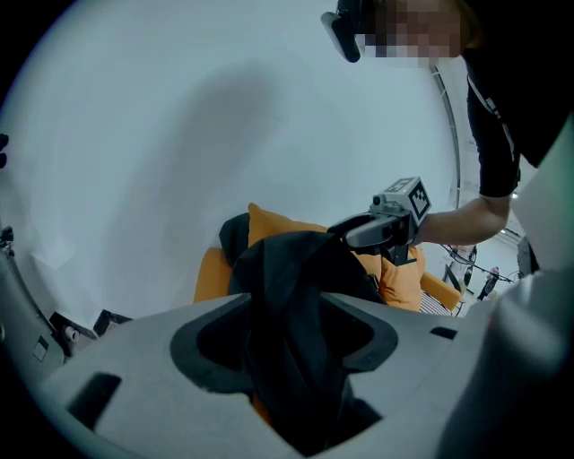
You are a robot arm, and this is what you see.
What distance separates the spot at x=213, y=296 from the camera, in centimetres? 22.8
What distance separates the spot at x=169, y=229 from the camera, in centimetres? 30.3
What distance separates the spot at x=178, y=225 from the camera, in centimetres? 31.1
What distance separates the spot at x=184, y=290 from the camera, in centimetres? 36.2
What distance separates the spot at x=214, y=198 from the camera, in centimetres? 33.3
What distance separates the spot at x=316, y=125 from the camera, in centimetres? 37.2
